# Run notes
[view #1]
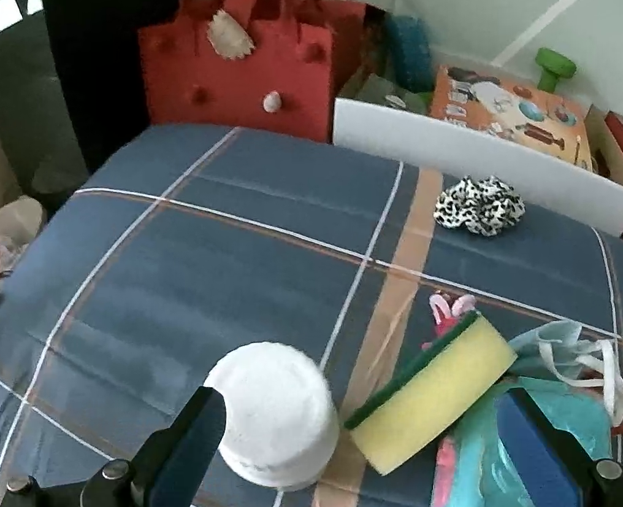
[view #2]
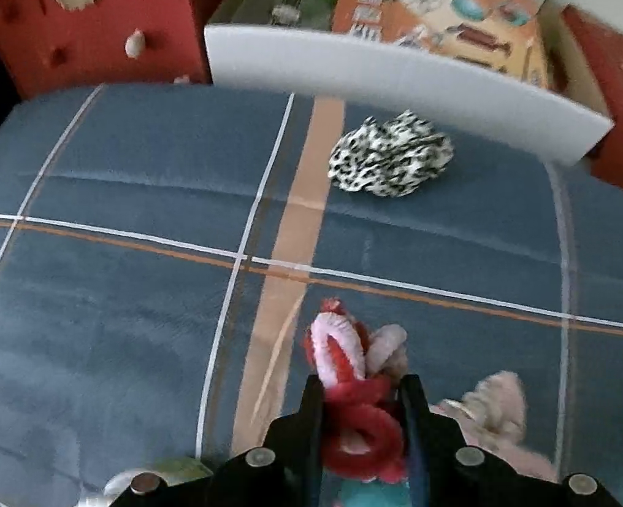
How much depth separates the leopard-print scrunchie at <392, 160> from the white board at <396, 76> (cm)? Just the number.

6.0

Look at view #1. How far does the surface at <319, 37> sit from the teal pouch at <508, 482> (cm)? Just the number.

43.0

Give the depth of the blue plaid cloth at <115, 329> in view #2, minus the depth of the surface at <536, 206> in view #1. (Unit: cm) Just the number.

-14.4

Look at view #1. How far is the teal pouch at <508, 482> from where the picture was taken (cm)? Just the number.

11.7

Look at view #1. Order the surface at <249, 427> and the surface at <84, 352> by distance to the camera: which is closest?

surface at <249, 427>

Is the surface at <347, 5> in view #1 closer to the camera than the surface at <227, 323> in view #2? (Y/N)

N

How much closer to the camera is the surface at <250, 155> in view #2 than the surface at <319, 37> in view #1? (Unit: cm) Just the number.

10.3

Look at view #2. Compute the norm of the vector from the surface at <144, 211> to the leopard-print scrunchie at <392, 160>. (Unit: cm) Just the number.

17.4

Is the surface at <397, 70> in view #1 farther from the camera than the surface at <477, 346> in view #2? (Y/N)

Y

